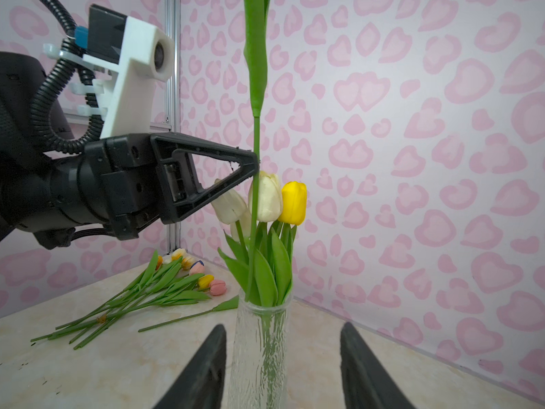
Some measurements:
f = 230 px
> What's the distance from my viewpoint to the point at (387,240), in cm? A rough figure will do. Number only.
51
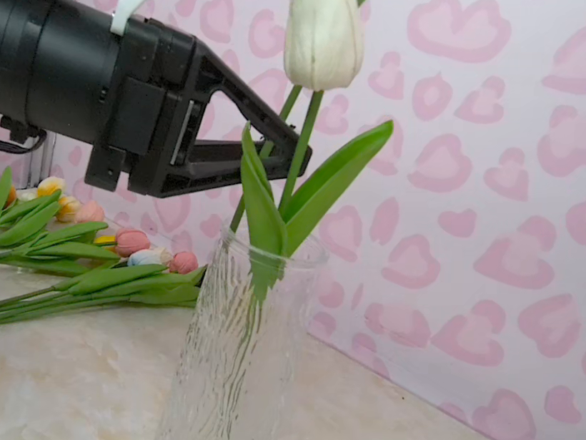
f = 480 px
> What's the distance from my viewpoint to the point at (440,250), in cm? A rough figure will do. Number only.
58
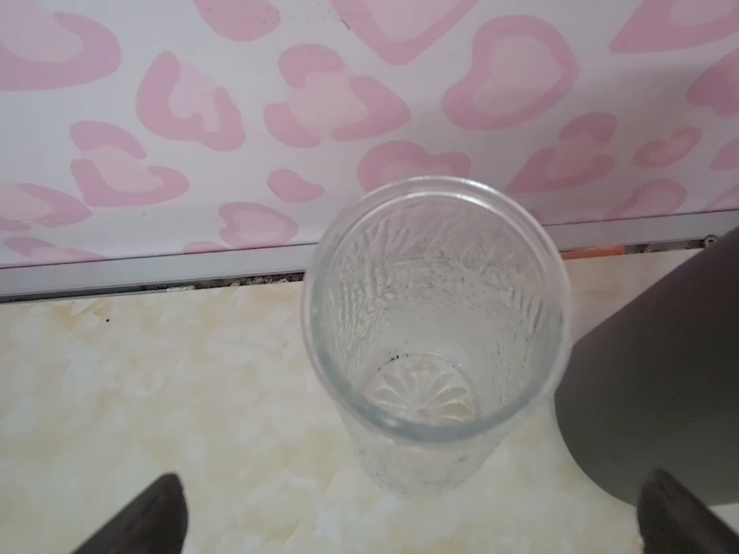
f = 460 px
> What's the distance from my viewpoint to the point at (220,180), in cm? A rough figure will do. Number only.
29
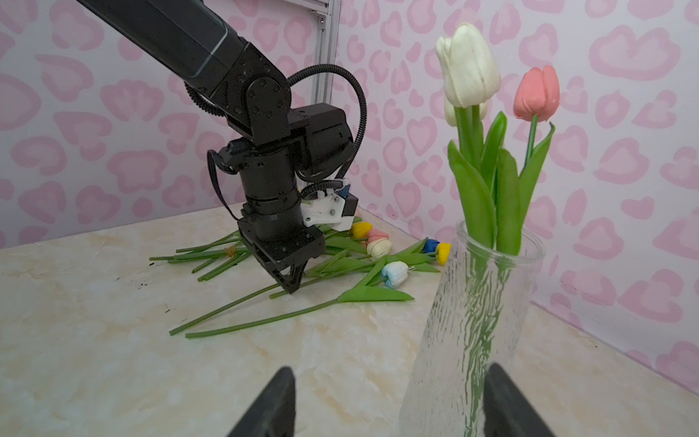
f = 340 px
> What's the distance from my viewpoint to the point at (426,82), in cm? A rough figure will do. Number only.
63
